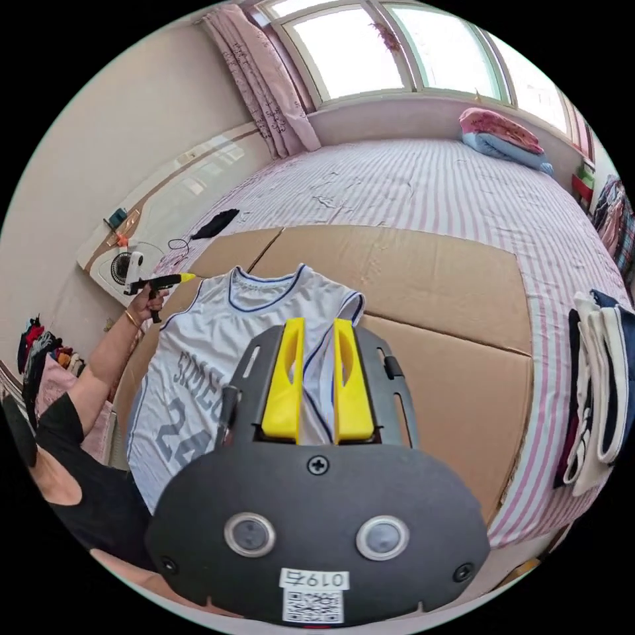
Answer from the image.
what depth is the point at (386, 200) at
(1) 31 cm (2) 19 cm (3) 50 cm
3
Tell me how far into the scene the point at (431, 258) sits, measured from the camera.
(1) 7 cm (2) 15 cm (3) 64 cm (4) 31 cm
4
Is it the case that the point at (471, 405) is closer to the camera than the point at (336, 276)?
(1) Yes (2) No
1
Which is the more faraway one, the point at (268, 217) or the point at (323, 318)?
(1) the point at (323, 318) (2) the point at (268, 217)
2
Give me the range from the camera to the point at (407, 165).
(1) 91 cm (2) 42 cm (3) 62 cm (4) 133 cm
3
